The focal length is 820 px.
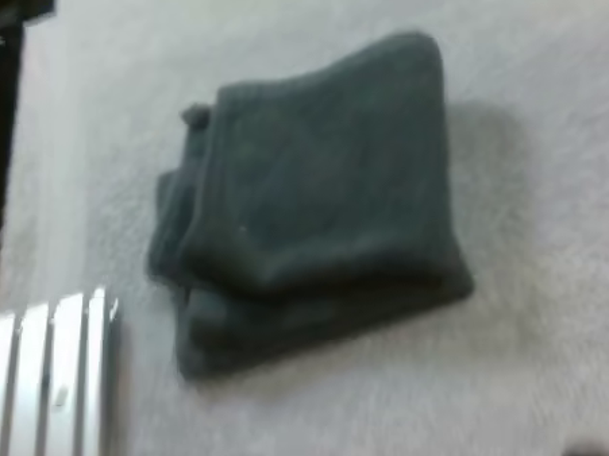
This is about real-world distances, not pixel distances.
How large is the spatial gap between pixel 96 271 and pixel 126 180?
5.6 centimetres

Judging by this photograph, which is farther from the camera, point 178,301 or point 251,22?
point 251,22

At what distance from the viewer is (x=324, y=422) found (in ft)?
1.13

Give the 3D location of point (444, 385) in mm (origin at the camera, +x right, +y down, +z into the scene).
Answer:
(58, 65, 336)

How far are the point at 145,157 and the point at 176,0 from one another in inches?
4.74

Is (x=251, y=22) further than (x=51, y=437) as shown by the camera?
Yes

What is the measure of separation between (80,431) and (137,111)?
0.616ft

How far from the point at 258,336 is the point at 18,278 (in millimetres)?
145

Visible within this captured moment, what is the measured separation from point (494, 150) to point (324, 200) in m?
0.09

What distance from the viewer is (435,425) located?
329mm

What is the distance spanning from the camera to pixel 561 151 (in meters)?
0.38

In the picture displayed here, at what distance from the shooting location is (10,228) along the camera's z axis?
460 mm

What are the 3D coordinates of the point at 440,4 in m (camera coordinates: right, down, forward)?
(0.075, -0.123, 0.453)

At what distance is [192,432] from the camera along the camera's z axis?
361mm

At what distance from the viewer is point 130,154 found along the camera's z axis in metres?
0.46

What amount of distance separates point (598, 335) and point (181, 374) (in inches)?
7.23

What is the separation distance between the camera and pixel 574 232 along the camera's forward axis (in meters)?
0.35

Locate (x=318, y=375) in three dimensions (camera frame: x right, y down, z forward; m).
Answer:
(0.006, 0.064, 0.356)

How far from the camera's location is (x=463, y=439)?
0.32 metres

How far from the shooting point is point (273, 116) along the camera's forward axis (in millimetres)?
409
